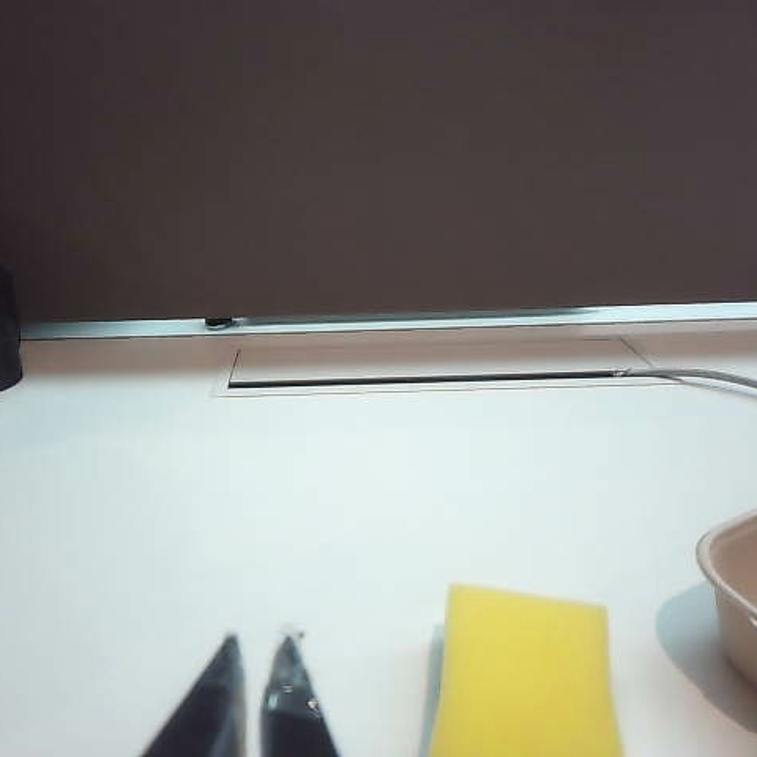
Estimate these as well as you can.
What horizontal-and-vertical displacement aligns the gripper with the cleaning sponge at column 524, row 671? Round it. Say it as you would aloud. right by eight centimetres and down by fifteen centimetres
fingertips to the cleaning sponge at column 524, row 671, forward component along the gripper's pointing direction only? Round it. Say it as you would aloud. twelve centimetres
